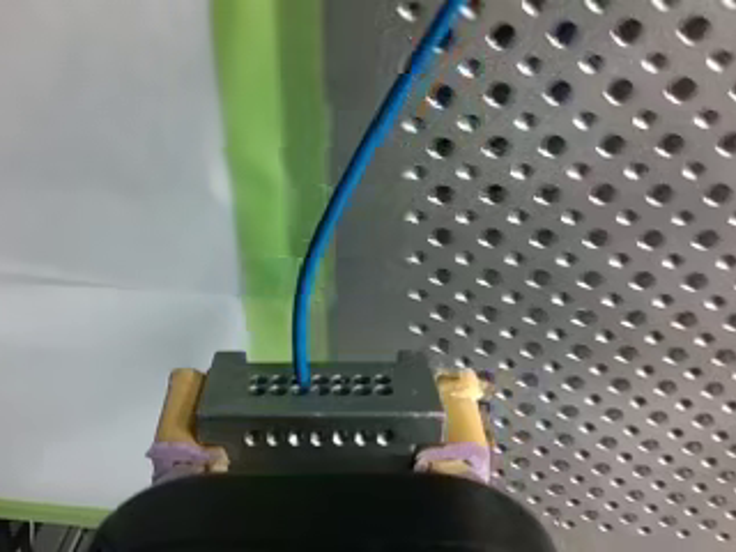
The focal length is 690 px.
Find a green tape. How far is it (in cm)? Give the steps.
Location: (267, 173)
Edge pixels: (234, 183), (328, 178)
Size in pixels = sqrt((328 - 234)**2 + (183 - 178)**2) = 94 px
Real size ~ 4.1 cm
Depth = focal length * real size / size in pixels = 690 * 4.1 / 94 = 30.1 cm
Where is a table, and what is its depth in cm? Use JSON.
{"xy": [629, 231], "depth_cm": 27.8}
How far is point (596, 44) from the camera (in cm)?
23.8
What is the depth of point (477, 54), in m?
0.25
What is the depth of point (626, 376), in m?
0.32
